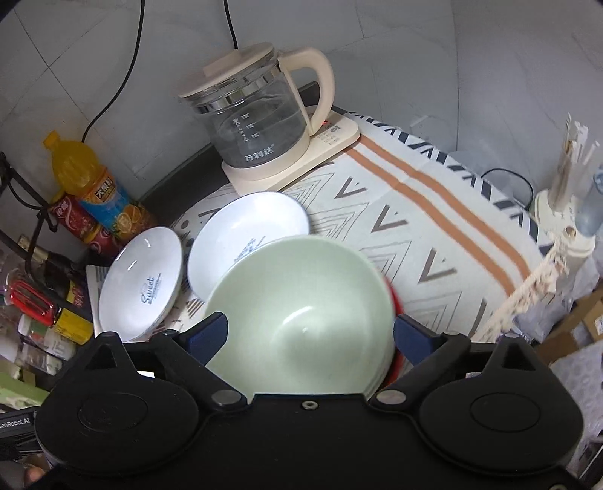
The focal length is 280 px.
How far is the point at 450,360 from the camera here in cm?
7.0

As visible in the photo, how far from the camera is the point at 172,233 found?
0.384 meters

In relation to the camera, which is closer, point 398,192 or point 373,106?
point 398,192

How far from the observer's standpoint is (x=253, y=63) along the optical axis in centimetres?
27.4

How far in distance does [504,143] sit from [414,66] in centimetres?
41.2

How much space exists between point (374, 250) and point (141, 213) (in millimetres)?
392

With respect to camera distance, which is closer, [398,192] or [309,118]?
[398,192]

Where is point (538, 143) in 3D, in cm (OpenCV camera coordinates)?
(69.9, -32.3, 59.2)

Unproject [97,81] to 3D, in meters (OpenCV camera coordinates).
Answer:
(-0.344, -0.273, 0.293)

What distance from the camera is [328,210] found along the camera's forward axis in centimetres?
35.8

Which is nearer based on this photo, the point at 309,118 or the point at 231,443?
the point at 231,443

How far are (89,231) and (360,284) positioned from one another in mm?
472

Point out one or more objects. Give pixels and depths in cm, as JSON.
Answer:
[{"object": "juice bottle", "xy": [86, 184], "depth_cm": 32.3}, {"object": "pale green bowl", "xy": [301, 316], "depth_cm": 25.0}, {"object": "patterned cloth", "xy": [433, 234], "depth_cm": 29.4}]

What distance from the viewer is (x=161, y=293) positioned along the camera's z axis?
0.372 metres

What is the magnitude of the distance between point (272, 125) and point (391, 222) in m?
0.194

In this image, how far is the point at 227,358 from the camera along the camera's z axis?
0.671 feet

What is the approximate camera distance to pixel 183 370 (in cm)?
6.6

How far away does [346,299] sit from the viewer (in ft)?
0.741
